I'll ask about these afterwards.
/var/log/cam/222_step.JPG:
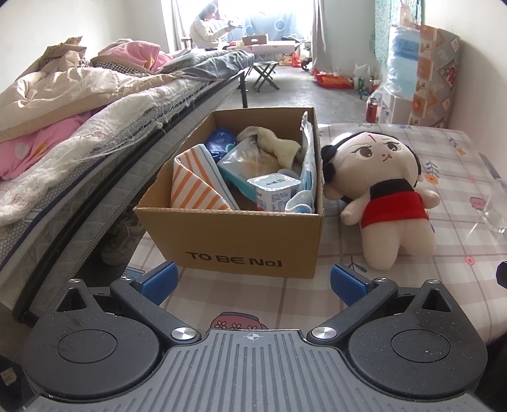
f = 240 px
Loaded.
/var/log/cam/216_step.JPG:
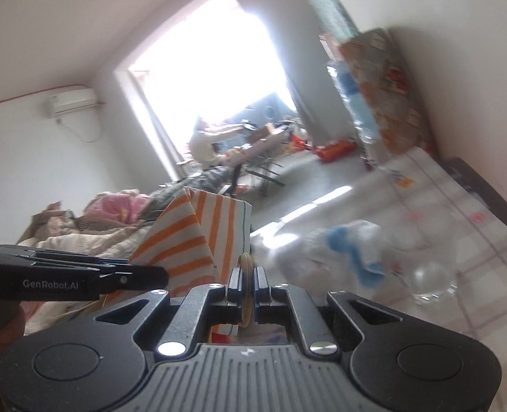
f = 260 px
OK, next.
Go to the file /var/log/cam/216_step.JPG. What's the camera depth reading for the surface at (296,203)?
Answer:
76.0 inches
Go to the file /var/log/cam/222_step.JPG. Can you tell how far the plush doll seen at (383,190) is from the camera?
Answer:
10.6 inches
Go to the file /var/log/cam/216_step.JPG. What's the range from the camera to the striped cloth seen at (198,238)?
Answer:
7.2 inches
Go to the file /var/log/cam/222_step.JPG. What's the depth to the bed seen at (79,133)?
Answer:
17.5 inches
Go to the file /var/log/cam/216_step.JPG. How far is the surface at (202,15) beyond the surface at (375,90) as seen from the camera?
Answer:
86.9 inches
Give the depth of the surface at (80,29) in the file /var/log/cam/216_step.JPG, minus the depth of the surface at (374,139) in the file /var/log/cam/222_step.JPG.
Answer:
64.3 inches
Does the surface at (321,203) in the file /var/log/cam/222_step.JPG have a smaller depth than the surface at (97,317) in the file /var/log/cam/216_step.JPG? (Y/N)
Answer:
N
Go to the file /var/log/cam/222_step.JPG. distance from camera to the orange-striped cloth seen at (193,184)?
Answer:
12.6 inches
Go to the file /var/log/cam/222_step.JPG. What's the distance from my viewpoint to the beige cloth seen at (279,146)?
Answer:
16.1 inches
